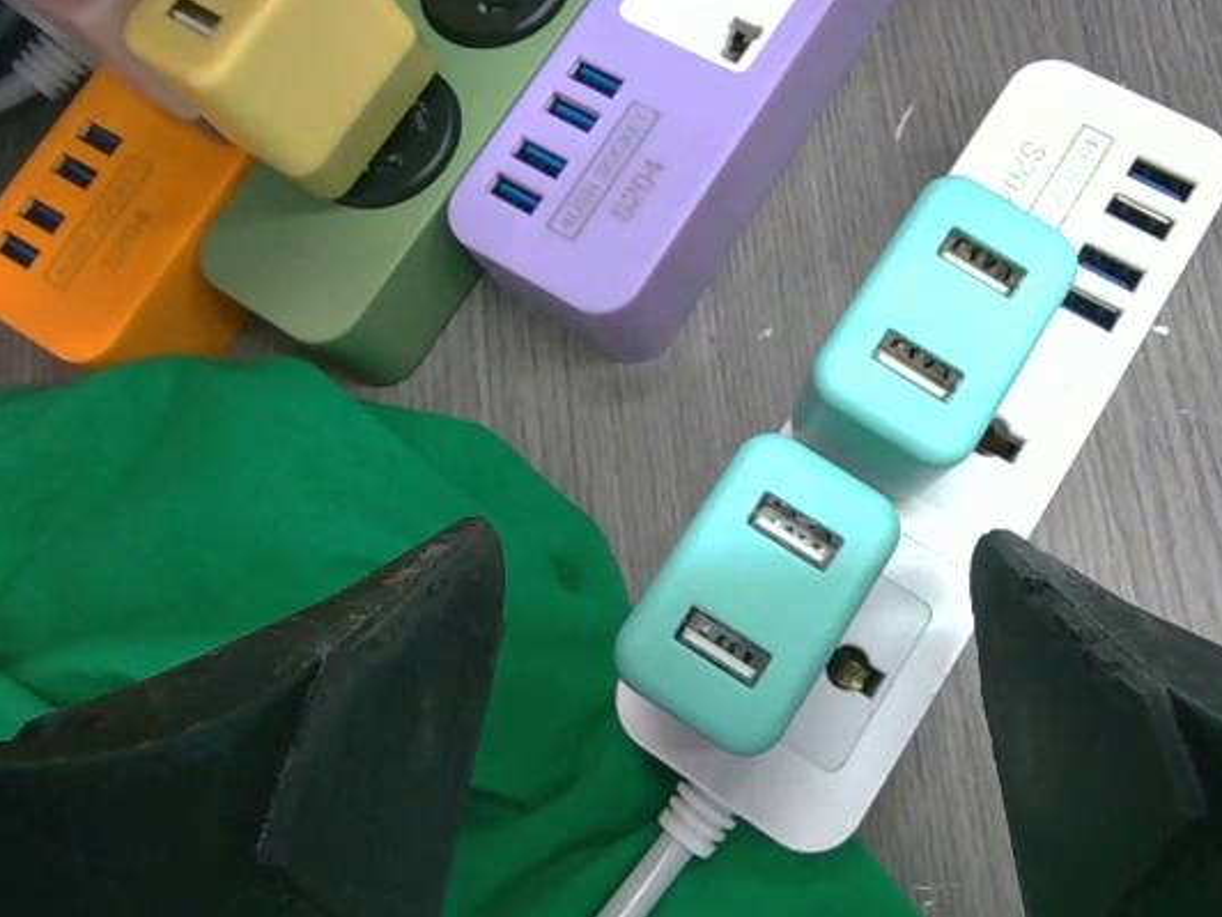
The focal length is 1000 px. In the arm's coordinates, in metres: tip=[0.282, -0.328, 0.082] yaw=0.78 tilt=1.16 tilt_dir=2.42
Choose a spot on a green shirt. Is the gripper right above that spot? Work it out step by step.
Green shirt: at (125, 536)
Spot straight below the gripper: (734, 545)
Error right in the picture ~ -0.127 m
Error up in the picture ~ 0.009 m
Picture right, in the arm's axes = (cos(yaw), sin(yaw)) = (cos(0.78), sin(0.78)) = (0.711, 0.703)
Picture up, in the arm's axes = (-sin(yaw), cos(yaw)) = (-0.703, 0.711)
Move = error right * picture right + error up * picture up = -0.127 * (0.711, 0.703) + 0.009 * (-0.703, 0.711) = (-0.097, -0.083) m
Goal = tip + move = (0.282, -0.328) + (-0.097, -0.083) = (0.185, -0.411) m
Distance to move = sqrt((-0.097)**2 + (-0.083)**2) = 0.128 m
Lined up (within 0.02 m)? 0.128 >= 0.02, so no
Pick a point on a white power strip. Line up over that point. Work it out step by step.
White power strip: at (1140, 143)
Spot straight below the gripper: (734, 545)
Error right in the picture ~ 0.075 m
Error up in the picture ~ 0.084 m
Picture right, in the arm's axes = (cos(yaw), sin(yaw)) = (cos(0.78), sin(0.78)) = (0.711, 0.703)
Picture up, in the arm's axes = (-sin(yaw), cos(yaw)) = (-0.703, 0.711)
Move = error right * picture right + error up * picture up = 0.075 * (0.711, 0.703) + 0.084 * (-0.703, 0.711) = (-0.006, 0.112) m
Goal = tip + move = (0.282, -0.328) + (-0.006, 0.112) = (0.276, -0.216) m
Distance to move = sqrt((-0.006)**2 + 0.112**2) = 0.112 m
Lined up to begin with (within 0.02 m)? 0.112 >= 0.02, so no
